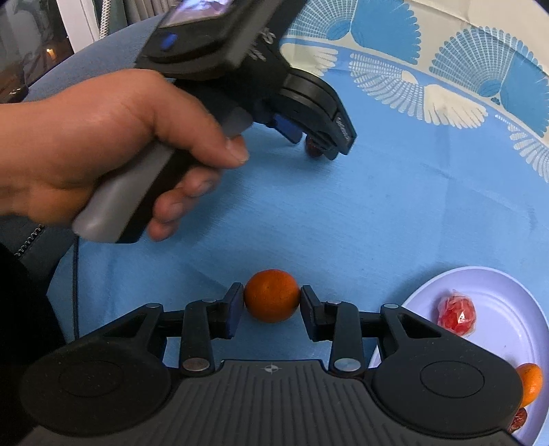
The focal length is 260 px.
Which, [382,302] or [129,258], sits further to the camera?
[129,258]

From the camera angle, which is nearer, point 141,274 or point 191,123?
point 191,123

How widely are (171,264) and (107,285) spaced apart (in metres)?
0.08

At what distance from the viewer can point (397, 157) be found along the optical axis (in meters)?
0.28

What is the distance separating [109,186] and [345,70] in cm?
46.3

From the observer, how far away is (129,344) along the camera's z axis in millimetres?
60

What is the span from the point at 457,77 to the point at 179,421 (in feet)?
1.83

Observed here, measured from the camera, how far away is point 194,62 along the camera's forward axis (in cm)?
9.3

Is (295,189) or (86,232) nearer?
(86,232)

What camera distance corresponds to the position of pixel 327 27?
0.38m

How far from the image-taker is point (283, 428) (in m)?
0.04

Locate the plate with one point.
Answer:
(508, 292)

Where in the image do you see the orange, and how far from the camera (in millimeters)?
(271,296), 135 millimeters

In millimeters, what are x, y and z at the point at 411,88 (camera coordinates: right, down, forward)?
(246, -251, 356)

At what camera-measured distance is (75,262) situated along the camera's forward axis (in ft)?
0.73

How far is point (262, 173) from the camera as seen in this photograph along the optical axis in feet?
0.91

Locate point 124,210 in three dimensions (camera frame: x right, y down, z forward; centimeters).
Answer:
(-7.8, -1.0, 11.9)

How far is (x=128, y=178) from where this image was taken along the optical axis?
114 millimetres

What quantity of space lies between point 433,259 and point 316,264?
0.11 meters
